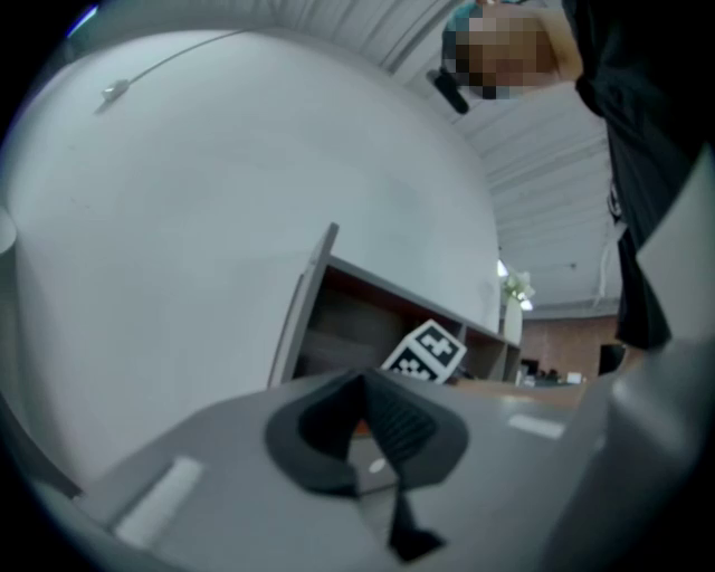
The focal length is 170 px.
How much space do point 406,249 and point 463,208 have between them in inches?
19.53

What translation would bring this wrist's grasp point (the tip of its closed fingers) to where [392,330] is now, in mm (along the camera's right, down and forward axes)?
(73, 50, 279)

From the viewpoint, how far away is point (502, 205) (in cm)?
151.0

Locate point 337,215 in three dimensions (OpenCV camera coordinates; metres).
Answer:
(-0.047, -0.162, 0.363)

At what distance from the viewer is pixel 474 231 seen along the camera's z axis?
69.4cm

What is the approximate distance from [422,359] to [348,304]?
19.9 cm

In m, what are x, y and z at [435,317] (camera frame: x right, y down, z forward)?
(0.156, 0.064, 0.324)

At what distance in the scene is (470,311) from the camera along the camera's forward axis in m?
0.59

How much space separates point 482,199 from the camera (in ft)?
2.77

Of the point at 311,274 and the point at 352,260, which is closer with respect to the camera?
the point at 311,274

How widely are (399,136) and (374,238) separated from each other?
1.660ft

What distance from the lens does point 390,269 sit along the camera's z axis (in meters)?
0.41

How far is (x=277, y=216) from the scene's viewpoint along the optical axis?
0.30 meters

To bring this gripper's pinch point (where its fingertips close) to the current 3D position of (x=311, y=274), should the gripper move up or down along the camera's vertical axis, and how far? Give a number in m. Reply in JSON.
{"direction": "up", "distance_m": 0.068}

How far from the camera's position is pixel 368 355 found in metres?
0.35

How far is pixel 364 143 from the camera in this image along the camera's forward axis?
0.43 meters

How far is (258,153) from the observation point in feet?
0.94

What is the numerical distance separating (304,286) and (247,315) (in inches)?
5.55

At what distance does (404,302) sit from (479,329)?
0.797 ft

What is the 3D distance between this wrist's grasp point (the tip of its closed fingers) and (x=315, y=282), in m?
0.11

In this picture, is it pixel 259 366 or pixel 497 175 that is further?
pixel 497 175

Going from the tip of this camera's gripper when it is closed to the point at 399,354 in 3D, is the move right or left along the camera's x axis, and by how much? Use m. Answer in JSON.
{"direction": "right", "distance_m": 0.041}

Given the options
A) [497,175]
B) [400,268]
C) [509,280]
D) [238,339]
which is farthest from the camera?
[497,175]

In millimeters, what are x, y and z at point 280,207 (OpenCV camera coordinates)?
(-157, -161, 305)

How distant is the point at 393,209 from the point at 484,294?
0.58 meters

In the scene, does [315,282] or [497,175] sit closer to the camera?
[315,282]

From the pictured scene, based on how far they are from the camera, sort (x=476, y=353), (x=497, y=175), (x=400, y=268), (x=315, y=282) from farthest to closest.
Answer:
(x=497, y=175)
(x=476, y=353)
(x=400, y=268)
(x=315, y=282)
